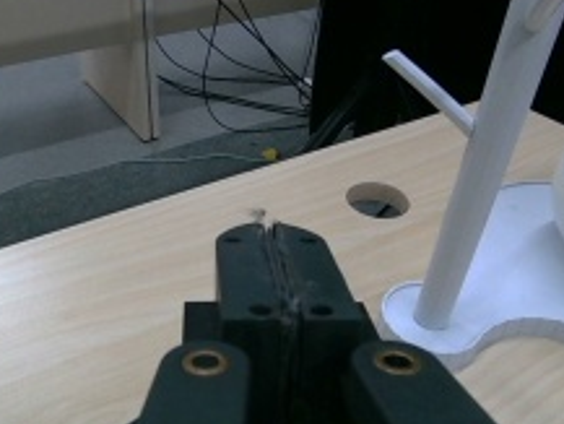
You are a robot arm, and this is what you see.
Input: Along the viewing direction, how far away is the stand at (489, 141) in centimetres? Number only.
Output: 26
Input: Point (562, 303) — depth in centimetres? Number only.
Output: 37
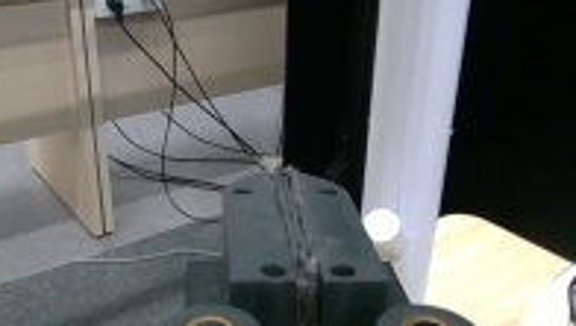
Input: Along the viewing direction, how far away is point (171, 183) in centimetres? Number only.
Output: 203
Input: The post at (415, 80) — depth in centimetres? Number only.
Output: 15
